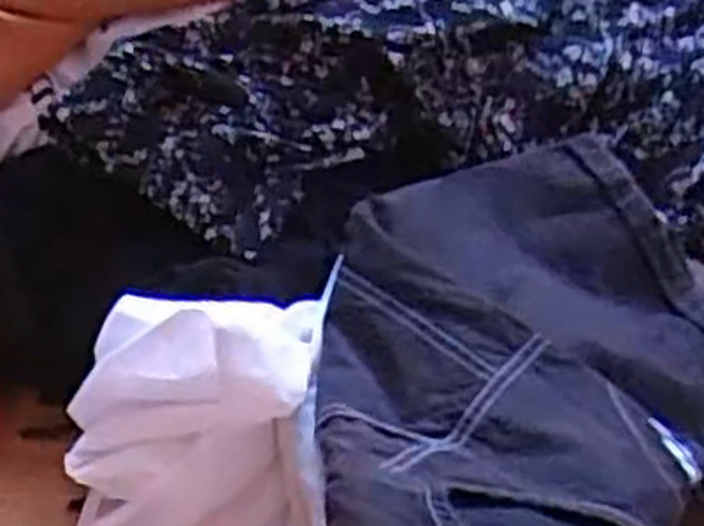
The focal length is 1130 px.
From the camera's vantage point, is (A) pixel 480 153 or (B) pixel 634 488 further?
(A) pixel 480 153

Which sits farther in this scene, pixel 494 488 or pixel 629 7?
pixel 629 7

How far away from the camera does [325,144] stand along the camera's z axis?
0.718m

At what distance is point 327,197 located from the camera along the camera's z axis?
0.707 metres

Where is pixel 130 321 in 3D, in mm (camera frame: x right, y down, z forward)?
(-122, 33, 617)

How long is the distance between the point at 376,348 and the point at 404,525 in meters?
0.155

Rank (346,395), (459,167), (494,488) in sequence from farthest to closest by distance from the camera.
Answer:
(459,167) → (346,395) → (494,488)

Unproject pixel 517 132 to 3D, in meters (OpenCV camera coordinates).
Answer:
(0.111, -0.089, 0.773)

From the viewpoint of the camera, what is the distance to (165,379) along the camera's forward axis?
0.606 metres

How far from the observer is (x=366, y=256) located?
65.6 cm

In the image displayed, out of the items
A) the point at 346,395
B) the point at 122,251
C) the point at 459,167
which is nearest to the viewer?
the point at 346,395

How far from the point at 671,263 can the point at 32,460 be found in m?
0.415

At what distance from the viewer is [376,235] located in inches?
26.43

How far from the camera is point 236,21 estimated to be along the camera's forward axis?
72.0cm

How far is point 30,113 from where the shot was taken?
0.720 metres

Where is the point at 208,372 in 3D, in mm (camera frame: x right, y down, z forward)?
(-77, 58, 597)

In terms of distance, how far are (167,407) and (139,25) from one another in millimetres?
266

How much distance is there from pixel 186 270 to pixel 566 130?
0.281 m

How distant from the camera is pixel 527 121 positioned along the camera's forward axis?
77.3 centimetres

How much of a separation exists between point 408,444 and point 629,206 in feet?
0.820

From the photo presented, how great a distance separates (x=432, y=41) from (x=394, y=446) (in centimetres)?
30.5

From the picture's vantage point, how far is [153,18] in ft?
2.418

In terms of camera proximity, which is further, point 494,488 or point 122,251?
point 122,251
